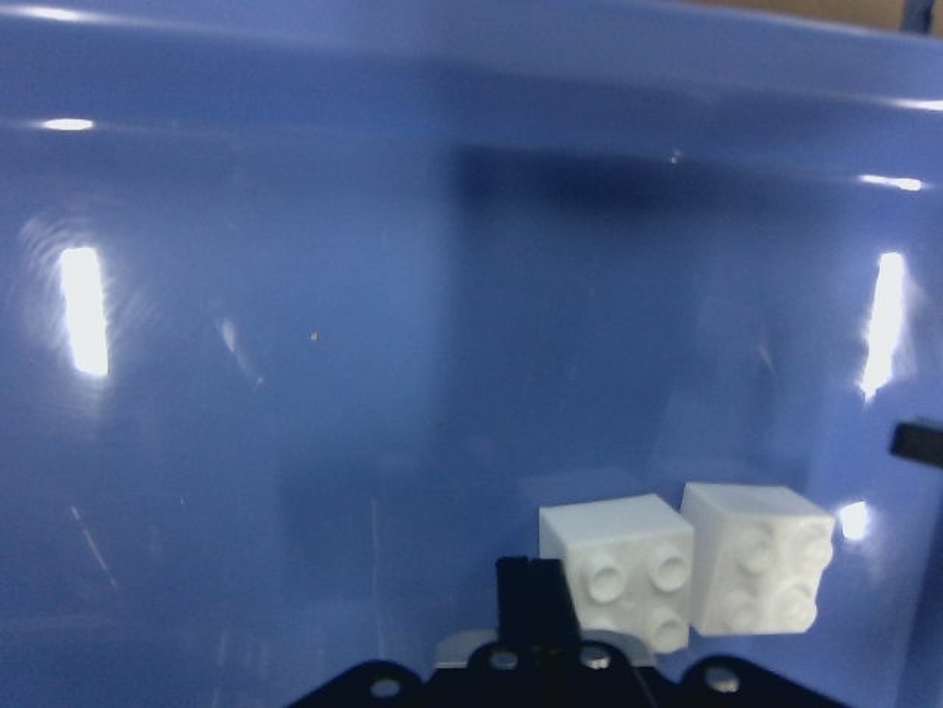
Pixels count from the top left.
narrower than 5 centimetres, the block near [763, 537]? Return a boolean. True
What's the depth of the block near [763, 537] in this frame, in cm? 16.7 centimetres.
